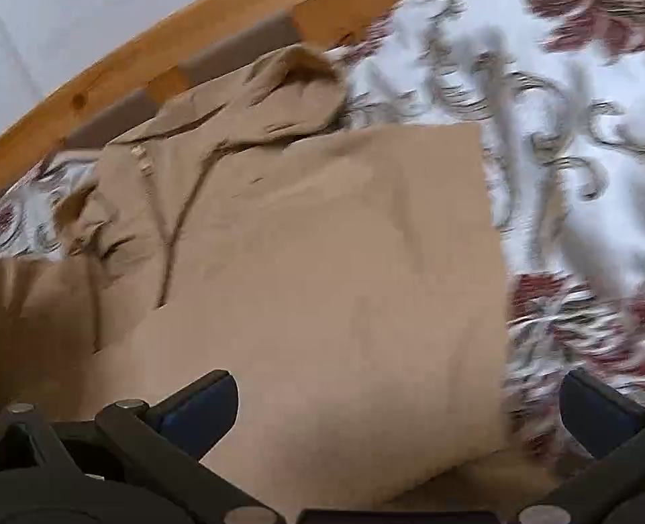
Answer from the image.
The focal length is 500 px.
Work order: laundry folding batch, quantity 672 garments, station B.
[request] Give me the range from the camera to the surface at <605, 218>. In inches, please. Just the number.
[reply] 9.9
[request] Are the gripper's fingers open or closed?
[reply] Open, spread apart
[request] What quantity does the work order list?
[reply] 672 garments
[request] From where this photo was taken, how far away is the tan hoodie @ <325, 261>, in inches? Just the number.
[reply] 13.8
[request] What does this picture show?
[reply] A tan hooded garment lies on a white patterned fabric with dark red flowers and grey swirls, with a wooden frame behind it and dark gripper fingers at the bottom.
